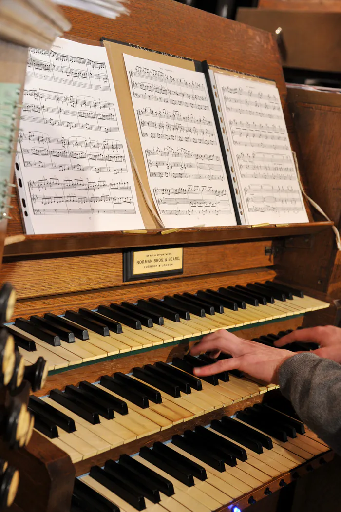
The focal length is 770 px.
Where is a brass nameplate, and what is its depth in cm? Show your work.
Location: (152, 263)
Edges: (123, 267), (182, 258)
Size in the image = √((182 - 123)² + (267 - 258)²) = 60 px
Actual size ≈ 9.7 cm
Distance = focal length × actual size / size in the image = 770 × 9.7 / 60 = 124.5 cm
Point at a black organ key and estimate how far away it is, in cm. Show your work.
Location: (168, 465)
Edges: (141, 449), (193, 482)
Size in the image = √((193 - 141)² + (482 - 449)²) = 62 px
Actual size ≈ 8.8 cm
Distance = focal length × actual size / size in the image = 770 × 8.8 / 62 = 109.3 cm
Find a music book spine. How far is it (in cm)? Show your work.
Location: (221, 139)
Edges: (204, 60), (241, 223)
Size in the image = √((241 - 204)² + (223 - 60)²) = 167 px
Actual size ≈ 28.7 cm
Distance = focal length × actual size / size in the image = 770 × 28.7 / 167 = 132.3 cm
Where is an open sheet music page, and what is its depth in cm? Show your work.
Location: (72, 145)
Edges: (62, 39), (83, 230)
Size in the image = √((83 - 62)² + (230 - 39)²) = 192 px
Actual size ≈ 27.4 cm
Distance = focal length × actual size / size in the image = 770 × 27.4 / 192 = 109.9 cm
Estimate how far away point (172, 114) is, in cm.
125.3
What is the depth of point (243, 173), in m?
1.344
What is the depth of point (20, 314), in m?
1.109
